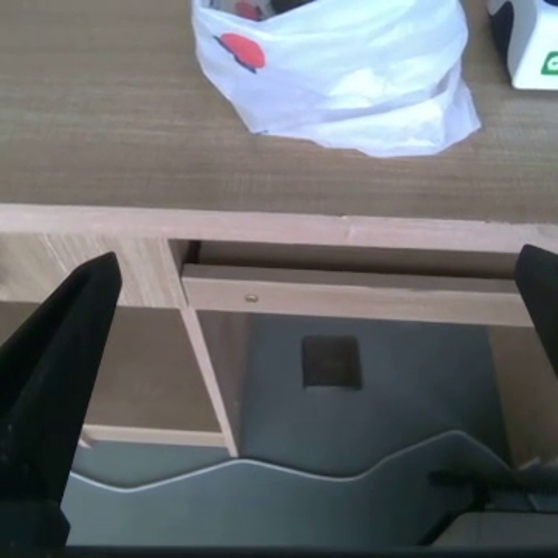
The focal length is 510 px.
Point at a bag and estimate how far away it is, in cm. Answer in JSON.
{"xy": [335, 72], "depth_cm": 25.2}
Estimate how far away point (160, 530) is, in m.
0.768
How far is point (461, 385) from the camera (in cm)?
87.5
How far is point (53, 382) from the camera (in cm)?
9.2
